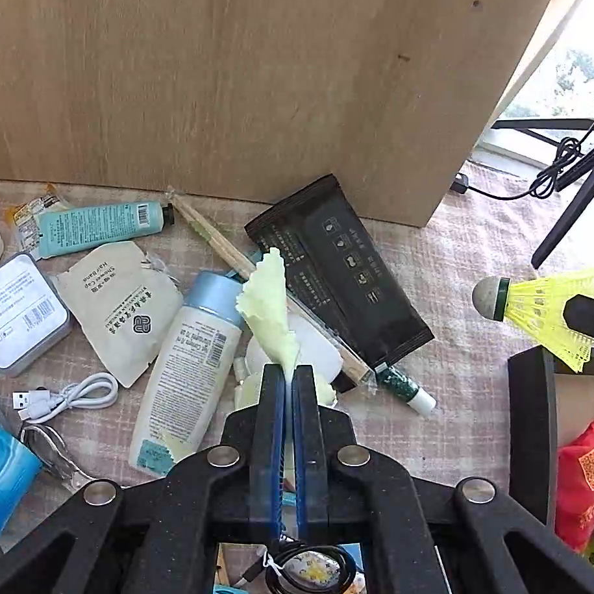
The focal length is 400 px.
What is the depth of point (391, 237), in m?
0.34
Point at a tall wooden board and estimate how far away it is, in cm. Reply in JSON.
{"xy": [193, 13], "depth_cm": 19.9}
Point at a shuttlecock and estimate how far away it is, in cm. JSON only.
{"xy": [540, 309], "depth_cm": 19.5}
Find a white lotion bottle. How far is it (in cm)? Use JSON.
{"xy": [189, 374], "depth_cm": 23.4}
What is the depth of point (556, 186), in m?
0.34
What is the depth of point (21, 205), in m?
0.27
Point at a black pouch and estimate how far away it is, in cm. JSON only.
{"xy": [339, 273], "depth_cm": 27.8}
